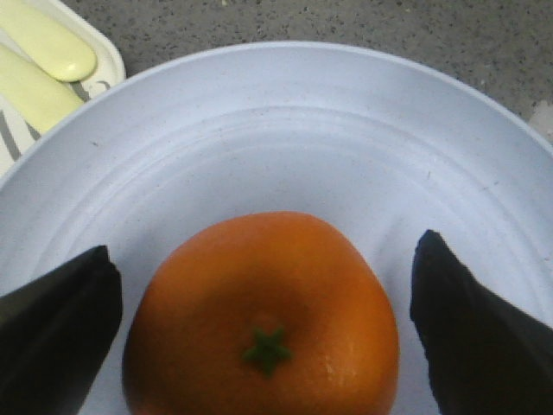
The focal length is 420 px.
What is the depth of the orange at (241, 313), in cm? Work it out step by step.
Physical span: about 6.4 cm
Edges: (136, 313), (392, 313)
Apparent span = 392 - 136 = 256 px
Depth = focal length * physical span / apparent span = 420 * 6.4 / 256 = 10.5 cm
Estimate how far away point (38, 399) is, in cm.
7.1
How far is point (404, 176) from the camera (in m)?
0.173
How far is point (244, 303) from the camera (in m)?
0.097
